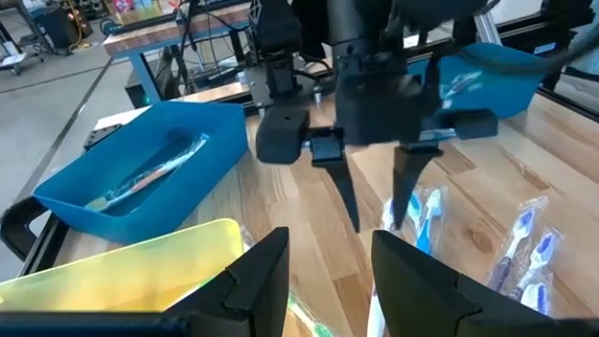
Camera frame vertical offset sign from the tool axis for the yellow bin located at <135, 278>: down
the yellow bin located at <135, 278> left/right of gripper: left
forward gap from the gripper tips along the tool axis to the toothbrush located at <523, 228>: 20 cm
jaw tips to the yellow bin located at <135, 278> forward along the approach axis: 20 cm
left or right from the jaws to the toothbrush located at <523, 228>: right
